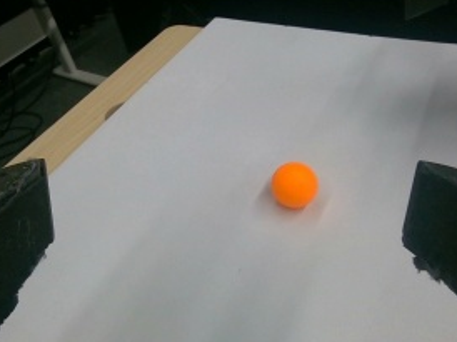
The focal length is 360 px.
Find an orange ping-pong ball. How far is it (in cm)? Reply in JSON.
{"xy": [294, 179], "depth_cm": 30.7}
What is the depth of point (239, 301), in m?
0.280
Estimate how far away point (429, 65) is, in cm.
43.9
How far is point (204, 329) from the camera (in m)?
0.269
